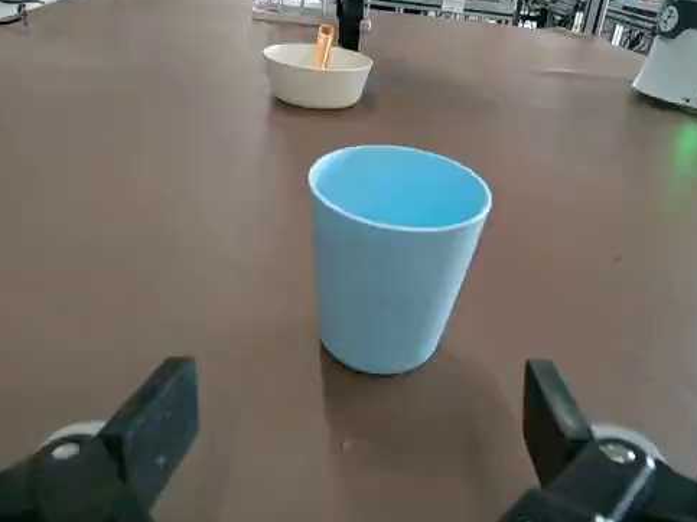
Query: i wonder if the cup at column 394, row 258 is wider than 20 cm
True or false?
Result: false
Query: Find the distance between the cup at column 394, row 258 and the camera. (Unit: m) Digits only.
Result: 0.207
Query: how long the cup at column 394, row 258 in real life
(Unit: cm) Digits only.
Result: 10.2
